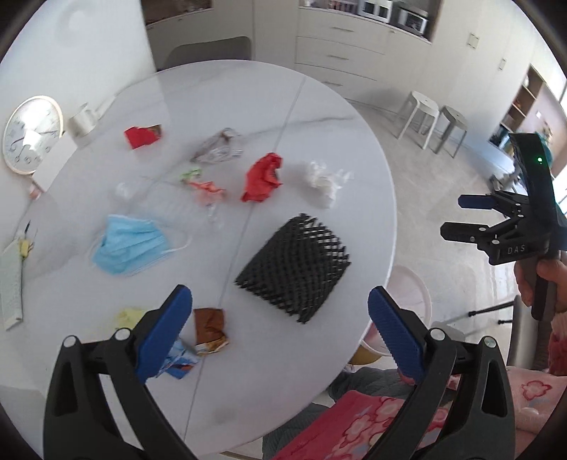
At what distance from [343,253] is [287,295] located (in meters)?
0.100

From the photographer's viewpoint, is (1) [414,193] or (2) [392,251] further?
(1) [414,193]

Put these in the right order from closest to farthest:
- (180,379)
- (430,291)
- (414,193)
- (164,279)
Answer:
(180,379) → (164,279) → (430,291) → (414,193)

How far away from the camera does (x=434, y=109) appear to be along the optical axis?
1.175m

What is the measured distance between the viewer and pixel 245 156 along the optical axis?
1.308 feet

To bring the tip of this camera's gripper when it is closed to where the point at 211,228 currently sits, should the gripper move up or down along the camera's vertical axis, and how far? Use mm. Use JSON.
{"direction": "up", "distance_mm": 40}

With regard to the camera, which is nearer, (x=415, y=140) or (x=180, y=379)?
(x=180, y=379)

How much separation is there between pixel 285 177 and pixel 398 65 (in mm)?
1945

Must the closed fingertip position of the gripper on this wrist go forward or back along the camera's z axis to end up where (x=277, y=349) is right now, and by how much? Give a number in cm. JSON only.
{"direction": "forward", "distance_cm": 11.9}

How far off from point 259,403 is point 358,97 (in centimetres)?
230.5

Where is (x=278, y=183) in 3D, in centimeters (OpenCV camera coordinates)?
(0.2, -7.6, 33.3)

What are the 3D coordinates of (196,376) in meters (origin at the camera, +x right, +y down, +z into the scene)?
(-0.109, 0.195, 0.226)

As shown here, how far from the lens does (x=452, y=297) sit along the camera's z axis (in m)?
0.949

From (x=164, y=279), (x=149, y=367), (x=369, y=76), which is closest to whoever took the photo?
(x=149, y=367)

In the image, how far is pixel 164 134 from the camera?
0.444 metres

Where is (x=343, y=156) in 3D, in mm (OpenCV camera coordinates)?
(135, -151, 403)

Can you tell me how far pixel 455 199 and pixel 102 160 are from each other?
6.876ft

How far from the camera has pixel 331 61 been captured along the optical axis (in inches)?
57.46

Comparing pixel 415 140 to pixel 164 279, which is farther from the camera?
pixel 415 140

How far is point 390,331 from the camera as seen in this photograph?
82mm

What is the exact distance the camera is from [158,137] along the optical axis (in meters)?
0.429

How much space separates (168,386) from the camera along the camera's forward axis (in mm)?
215

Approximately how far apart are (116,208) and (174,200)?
0.464ft

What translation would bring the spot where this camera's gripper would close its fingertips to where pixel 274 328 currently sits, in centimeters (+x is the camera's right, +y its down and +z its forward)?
(-0.3, 9.3, 13.2)

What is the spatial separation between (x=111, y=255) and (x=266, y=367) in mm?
289

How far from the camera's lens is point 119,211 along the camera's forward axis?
0.342 metres

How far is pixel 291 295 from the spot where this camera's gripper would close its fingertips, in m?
0.136
